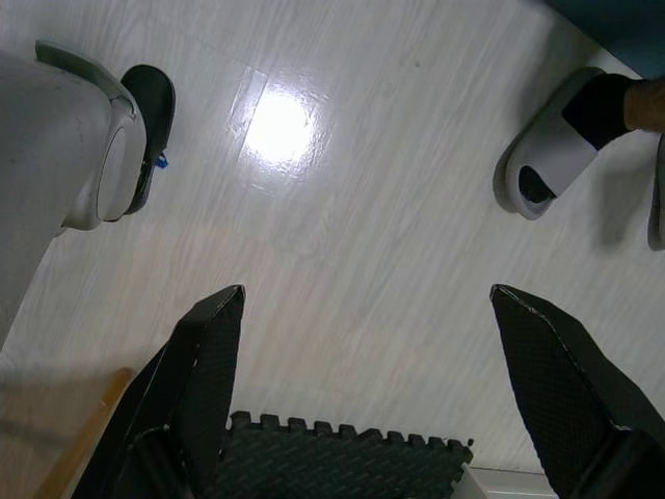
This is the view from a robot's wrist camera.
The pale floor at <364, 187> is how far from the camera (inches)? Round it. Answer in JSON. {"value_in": 25}
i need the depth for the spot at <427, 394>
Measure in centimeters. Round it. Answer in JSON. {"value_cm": 78}
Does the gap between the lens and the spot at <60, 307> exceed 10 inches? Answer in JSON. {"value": true}
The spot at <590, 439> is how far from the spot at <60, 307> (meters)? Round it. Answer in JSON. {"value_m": 0.65}
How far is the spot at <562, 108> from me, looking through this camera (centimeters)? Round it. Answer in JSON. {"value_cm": 63}
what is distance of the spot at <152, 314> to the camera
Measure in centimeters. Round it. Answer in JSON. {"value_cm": 61}
